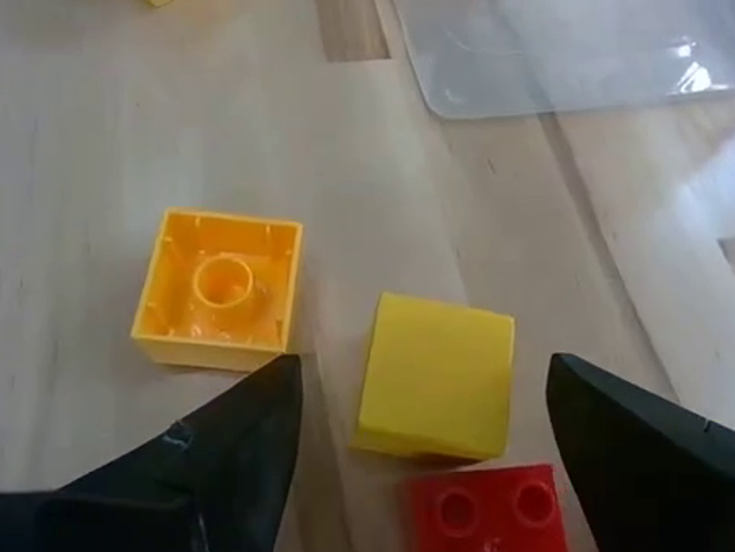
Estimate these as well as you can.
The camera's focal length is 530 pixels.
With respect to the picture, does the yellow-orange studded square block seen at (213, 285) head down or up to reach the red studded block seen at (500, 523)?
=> down
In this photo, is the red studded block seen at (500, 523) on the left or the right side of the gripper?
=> right
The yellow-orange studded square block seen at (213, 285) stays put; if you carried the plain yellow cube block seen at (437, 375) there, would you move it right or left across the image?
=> left
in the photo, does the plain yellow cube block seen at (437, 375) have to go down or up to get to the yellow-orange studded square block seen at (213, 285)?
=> up
